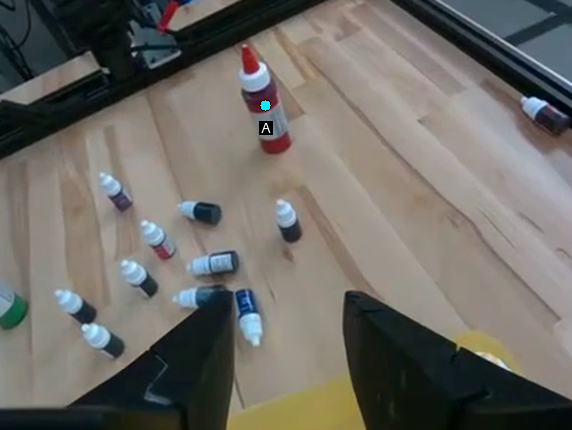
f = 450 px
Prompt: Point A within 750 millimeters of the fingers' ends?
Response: yes

